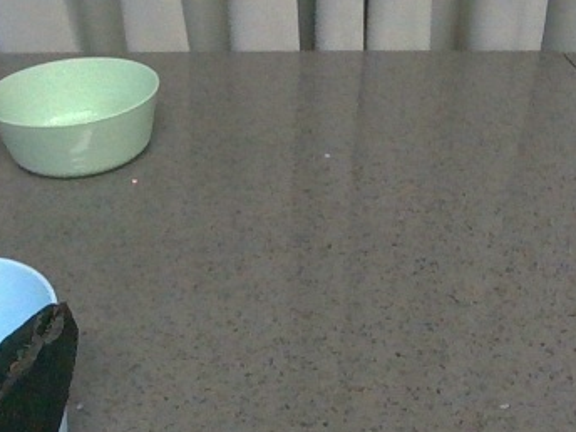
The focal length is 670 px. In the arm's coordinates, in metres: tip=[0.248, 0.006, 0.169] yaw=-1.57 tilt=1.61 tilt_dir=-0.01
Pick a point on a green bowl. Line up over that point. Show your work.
Green bowl: pixel (76, 138)
Spot straight below the gripper: below the image
Offset right in the image ≈ -0.134 m
Offset up in the image ≈ 0.300 m
Image right, in the arm's axes = (cos(yaw), sin(yaw)) = (cos(-1.57), sin(-1.57)) = (0.001, -1.000)
Image up, in the arm's axes = (-sin(yaw), cos(yaw)) = (1.000, 0.001)
Move = offset right × image right + offset up × image up = -0.134 × (0.001, -1.000) + 0.300 × (1.000, 0.001) = (0.300, 0.134) m
Target = tip + move = (0.248, 0.006) + (0.300, 0.134) = (0.548, 0.140) m
Distance to move = √(0.300² + 0.134²) = 0.329 m
Already lined up (within 0.02 m)? 0.329 ≥ 0.02, so no
